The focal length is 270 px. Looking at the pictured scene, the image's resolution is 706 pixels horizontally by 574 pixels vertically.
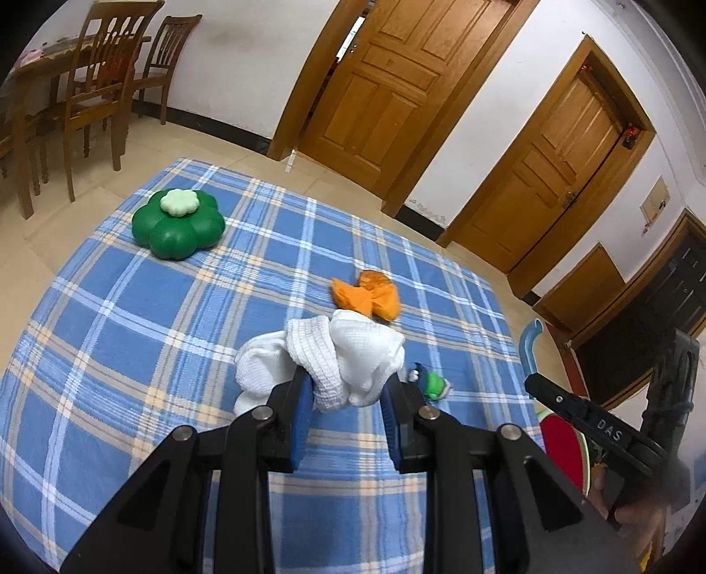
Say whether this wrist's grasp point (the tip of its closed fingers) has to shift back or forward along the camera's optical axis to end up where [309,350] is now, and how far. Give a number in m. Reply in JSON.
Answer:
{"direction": "back", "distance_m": 0.029}

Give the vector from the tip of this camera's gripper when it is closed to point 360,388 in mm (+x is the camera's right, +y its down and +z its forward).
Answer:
(4, 2, -30)

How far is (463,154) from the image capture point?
1420mm

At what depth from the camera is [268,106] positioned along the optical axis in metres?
1.415

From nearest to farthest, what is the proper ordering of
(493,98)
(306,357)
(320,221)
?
(306,357) → (320,221) → (493,98)

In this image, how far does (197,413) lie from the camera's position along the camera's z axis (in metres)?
0.142

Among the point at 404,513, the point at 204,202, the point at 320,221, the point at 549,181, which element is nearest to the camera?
the point at 404,513

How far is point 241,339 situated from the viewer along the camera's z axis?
0.192 metres

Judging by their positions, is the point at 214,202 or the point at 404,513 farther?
the point at 214,202

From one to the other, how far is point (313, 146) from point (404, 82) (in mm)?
835

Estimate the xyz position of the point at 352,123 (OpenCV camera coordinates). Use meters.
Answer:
(0.014, -1.202, 1.675)

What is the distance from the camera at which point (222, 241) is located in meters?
0.246

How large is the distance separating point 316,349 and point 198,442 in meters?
0.056

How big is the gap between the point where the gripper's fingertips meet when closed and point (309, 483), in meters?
0.095

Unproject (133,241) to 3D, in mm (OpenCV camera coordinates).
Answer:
(-204, -48, 192)

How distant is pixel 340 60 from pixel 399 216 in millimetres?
1247

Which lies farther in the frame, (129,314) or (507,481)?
(129,314)

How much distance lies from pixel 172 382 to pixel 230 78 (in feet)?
6.538

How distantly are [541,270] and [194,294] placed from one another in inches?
93.98

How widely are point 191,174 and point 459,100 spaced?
1.574 m

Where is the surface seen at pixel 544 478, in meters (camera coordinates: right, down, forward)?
(0.049, 0.048, 0.043)

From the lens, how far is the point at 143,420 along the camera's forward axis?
0.390ft

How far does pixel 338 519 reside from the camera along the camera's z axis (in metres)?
0.132

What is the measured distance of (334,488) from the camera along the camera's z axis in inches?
5.79

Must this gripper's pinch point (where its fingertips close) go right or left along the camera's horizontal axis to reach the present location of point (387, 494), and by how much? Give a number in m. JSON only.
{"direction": "right", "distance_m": 0.027}

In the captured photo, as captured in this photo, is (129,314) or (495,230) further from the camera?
(495,230)

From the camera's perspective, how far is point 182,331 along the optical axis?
6.76 inches
